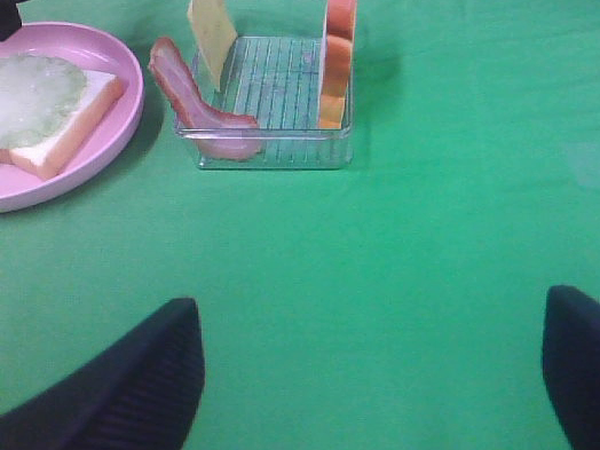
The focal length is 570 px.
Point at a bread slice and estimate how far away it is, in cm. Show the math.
Pixel: (44, 158)
Edges: (21, 168), (117, 77)
Size in pixels = √((117 - 21)² + (168 - 77)²) = 132 px
Actual size ≈ 10.7 cm
Distance = focal length · actual size / size in pixels = 570 · 10.7 / 132 = 46.2 cm
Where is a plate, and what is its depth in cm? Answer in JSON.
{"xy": [89, 48], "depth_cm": 52.6}
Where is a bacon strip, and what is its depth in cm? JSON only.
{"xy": [168, 69], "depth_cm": 41.8}
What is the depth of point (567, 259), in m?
0.410
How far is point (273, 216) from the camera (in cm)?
42.9
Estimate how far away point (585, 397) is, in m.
0.102
